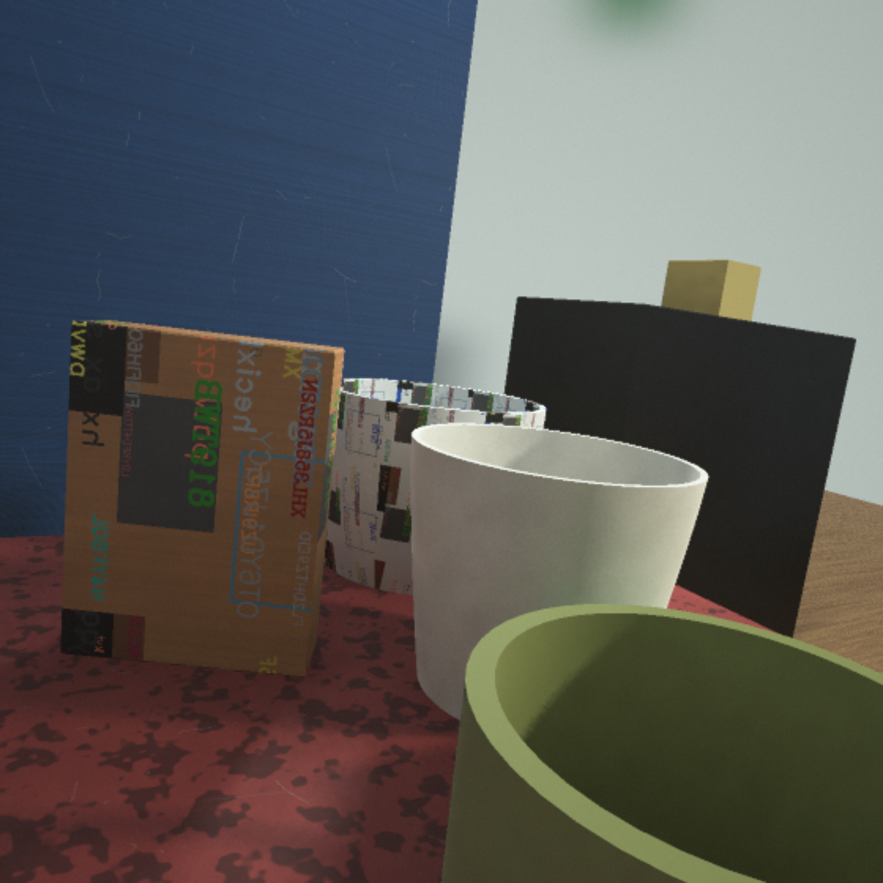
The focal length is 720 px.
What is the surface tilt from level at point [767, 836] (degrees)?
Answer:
89
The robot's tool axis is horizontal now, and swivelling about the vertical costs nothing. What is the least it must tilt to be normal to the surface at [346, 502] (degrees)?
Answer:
6
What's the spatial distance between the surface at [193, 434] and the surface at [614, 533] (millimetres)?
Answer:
159
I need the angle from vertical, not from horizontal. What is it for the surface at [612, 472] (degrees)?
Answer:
6
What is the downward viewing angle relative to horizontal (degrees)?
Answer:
10
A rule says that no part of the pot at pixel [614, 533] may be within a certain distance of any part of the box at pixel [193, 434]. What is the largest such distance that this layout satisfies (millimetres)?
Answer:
32
